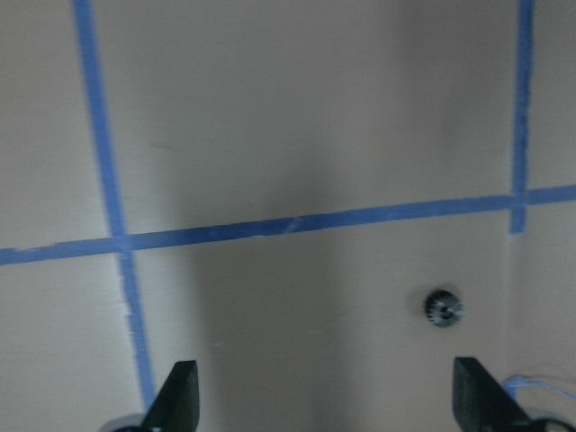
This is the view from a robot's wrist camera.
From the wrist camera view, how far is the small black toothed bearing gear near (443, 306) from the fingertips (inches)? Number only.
5.3
